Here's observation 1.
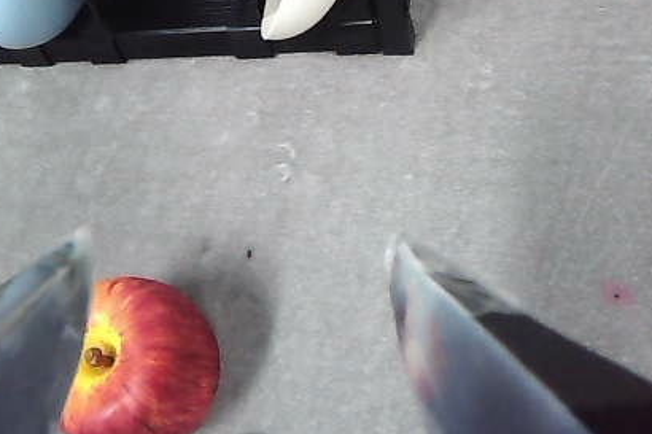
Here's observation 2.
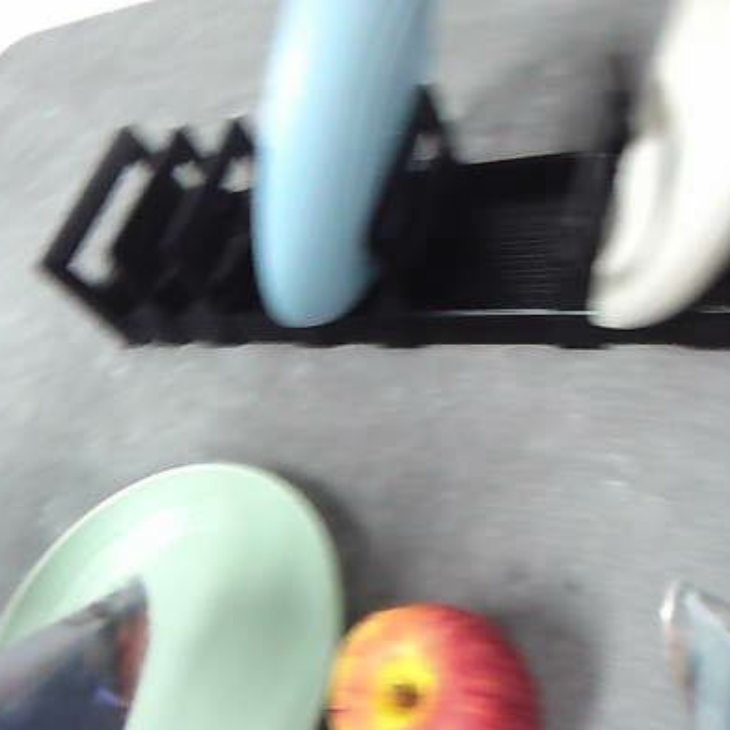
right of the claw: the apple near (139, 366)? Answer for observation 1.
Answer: No.
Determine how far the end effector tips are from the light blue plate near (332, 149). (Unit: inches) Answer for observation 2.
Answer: About 9.2 inches straight-line.
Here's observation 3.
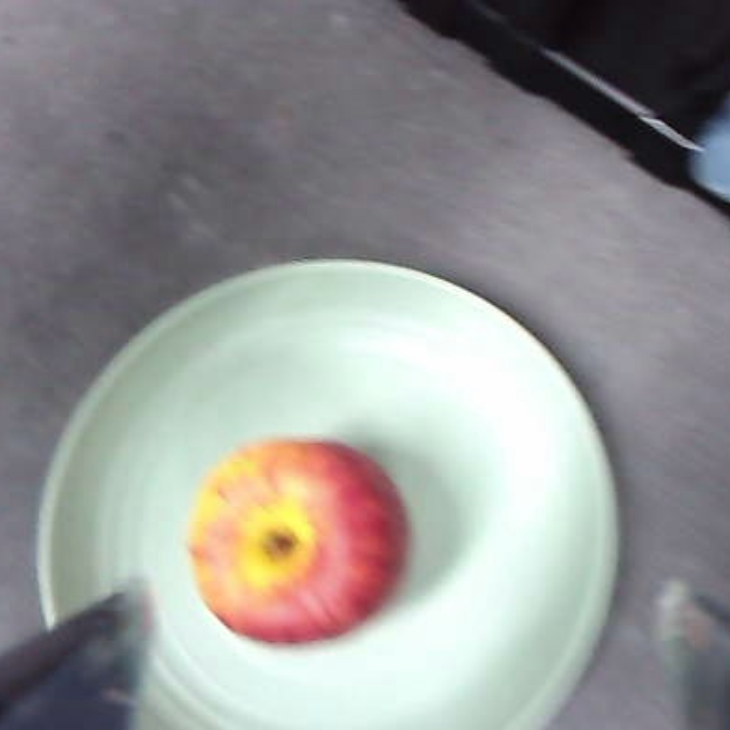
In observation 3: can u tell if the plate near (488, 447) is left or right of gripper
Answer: Right.
